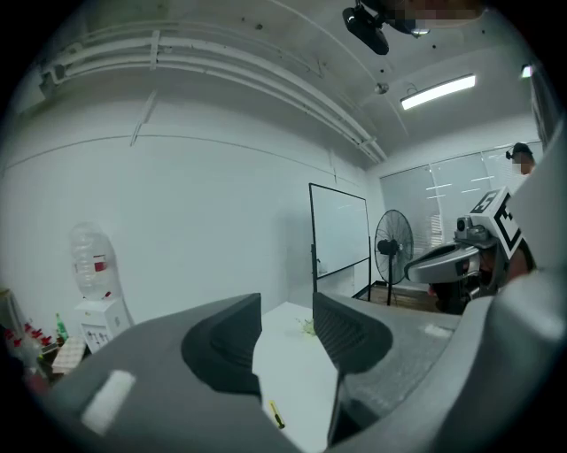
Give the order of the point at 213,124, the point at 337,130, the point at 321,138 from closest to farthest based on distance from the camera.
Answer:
the point at 213,124 < the point at 337,130 < the point at 321,138

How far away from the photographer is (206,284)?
909 mm

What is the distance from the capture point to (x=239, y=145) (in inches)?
44.94

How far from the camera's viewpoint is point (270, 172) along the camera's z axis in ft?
4.281

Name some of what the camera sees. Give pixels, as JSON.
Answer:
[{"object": "knife", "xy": [275, 414]}]

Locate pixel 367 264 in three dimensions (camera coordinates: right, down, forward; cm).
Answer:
(152.6, 66.8, 218.2)

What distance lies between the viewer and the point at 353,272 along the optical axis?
75.00 inches

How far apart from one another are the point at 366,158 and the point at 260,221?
2.870 meters

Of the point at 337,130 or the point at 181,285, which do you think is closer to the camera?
the point at 181,285

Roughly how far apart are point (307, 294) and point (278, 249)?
0.652m

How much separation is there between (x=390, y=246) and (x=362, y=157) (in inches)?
95.98

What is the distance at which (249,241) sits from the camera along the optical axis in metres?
1.129

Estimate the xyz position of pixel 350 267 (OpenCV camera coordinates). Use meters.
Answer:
(0.999, 0.602, 1.851)

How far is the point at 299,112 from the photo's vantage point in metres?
1.670

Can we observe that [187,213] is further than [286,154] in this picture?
No

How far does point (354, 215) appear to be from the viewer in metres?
1.546

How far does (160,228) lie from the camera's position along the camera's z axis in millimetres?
767

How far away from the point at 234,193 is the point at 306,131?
1488 mm
